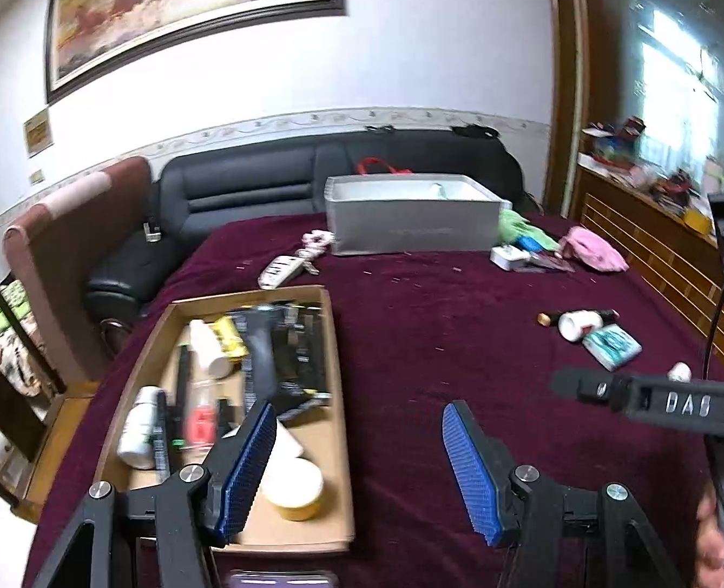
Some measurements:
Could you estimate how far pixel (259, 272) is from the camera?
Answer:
49.9 cm
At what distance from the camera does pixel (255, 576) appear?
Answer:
15.1 cm
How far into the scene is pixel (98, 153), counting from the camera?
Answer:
136.5 cm
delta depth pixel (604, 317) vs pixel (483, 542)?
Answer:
19.8 cm
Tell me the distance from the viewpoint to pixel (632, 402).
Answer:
9.3 cm
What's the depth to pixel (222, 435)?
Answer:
23.8 cm
